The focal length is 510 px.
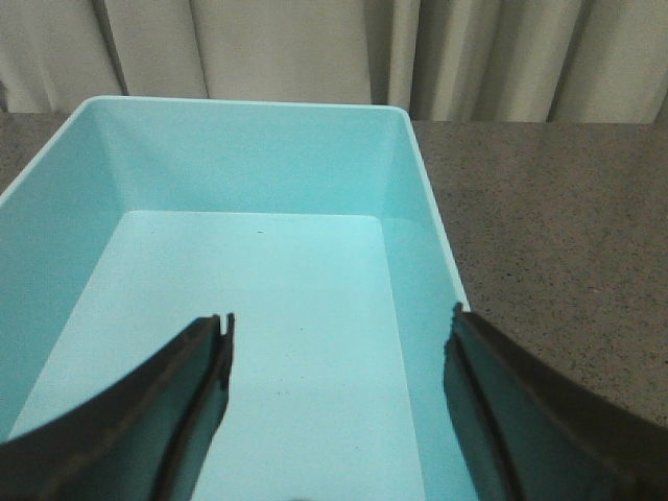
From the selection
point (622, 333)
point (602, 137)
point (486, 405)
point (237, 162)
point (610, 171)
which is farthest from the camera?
point (602, 137)

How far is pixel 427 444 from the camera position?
266 mm

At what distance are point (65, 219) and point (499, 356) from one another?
1.063 ft

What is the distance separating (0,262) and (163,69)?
0.338 metres

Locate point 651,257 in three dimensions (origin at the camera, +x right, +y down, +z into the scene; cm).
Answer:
(26.2, 2.5, 42.7)

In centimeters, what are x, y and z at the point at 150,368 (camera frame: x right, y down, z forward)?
(-3.1, 2.4, 8.8)

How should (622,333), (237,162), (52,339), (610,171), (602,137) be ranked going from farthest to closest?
1. (602,137)
2. (610,171)
3. (237,162)
4. (622,333)
5. (52,339)

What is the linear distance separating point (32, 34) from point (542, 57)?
53.7cm

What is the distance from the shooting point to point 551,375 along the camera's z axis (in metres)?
0.084

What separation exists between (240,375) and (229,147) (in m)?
0.181

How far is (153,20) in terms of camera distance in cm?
51.6

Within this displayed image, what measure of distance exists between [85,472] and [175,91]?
0.560 m

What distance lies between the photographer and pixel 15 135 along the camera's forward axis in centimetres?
53.3

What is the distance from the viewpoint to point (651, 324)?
0.367m

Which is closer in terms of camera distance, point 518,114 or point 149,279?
point 149,279

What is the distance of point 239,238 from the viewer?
41.5 cm

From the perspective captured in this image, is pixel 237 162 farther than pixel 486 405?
Yes

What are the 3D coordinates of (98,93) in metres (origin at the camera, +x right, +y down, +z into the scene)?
(-0.260, -0.147, 0.568)

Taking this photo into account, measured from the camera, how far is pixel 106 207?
40.0 centimetres

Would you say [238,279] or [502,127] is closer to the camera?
[238,279]

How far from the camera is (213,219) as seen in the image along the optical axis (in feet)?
1.421

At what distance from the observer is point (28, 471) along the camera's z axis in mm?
60

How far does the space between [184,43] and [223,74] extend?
52 mm
